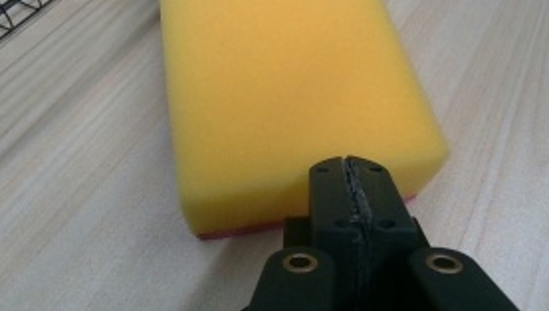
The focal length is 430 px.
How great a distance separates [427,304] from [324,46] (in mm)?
86

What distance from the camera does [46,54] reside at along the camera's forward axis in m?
0.16

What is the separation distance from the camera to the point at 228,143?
11.1 centimetres

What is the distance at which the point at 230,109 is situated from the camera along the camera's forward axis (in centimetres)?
11.6

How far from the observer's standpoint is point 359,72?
4.86 inches

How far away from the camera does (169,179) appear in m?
0.14

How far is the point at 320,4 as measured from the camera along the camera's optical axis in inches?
5.31

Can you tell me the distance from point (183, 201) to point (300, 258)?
0.149 ft

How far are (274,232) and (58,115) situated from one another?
8.2 centimetres

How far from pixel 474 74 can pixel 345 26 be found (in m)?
0.07

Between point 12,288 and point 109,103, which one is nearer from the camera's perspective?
point 12,288

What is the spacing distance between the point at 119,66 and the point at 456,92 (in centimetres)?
12.4

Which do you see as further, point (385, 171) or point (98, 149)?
point (98, 149)

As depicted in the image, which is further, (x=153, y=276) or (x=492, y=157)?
(x=492, y=157)

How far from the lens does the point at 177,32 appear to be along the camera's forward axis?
0.13m

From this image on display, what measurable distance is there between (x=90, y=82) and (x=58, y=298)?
73 millimetres

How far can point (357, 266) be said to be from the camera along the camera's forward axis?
0.07 m

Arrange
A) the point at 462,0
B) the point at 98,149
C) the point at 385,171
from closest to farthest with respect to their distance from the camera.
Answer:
the point at 385,171, the point at 98,149, the point at 462,0

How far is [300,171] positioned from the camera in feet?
0.30

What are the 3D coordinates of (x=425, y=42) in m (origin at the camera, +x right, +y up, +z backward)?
(0.061, 0.045, -0.169)

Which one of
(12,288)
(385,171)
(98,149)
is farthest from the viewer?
(98,149)

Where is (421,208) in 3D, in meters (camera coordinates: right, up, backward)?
(0.047, -0.017, -0.135)

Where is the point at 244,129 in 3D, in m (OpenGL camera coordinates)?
(-0.008, 0.007, -0.113)
